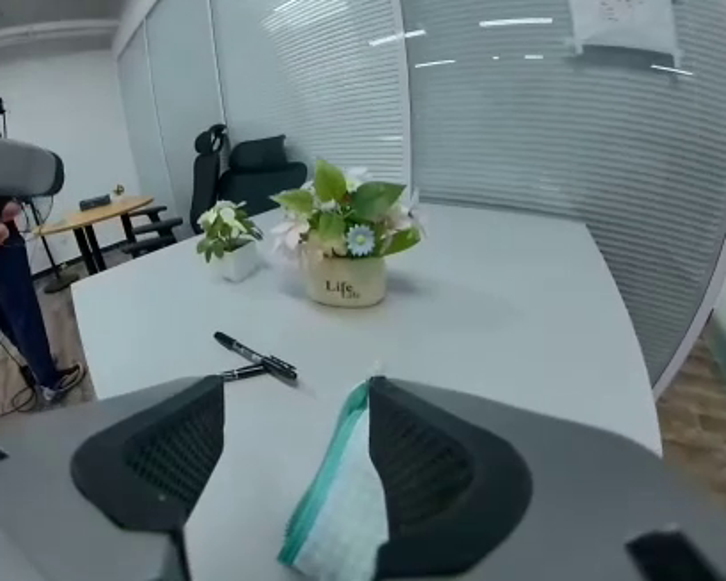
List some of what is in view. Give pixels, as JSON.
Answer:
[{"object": "pouch", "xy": [341, 519]}]

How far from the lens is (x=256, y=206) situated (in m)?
1.11

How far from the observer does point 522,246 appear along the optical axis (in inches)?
23.23

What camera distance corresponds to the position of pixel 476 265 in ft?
1.70

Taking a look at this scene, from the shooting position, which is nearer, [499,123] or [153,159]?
[499,123]

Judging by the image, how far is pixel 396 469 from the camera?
0.339ft

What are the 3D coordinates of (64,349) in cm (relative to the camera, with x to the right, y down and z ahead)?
(-183.2, 48.1, 105.7)

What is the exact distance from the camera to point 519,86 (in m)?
0.64

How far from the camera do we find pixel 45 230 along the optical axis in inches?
38.58

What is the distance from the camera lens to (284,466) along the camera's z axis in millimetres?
205

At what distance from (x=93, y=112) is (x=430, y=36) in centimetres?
349.0

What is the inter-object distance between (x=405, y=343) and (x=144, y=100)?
2922mm

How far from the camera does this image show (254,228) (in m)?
0.47

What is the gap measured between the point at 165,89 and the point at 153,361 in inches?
89.57

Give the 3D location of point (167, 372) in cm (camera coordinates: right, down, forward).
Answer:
(-23.0, 11.0, 27.1)

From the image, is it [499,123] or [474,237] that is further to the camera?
[499,123]

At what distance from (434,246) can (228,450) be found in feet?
1.76

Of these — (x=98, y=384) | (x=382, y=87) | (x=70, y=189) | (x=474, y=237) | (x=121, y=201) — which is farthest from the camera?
(x=70, y=189)
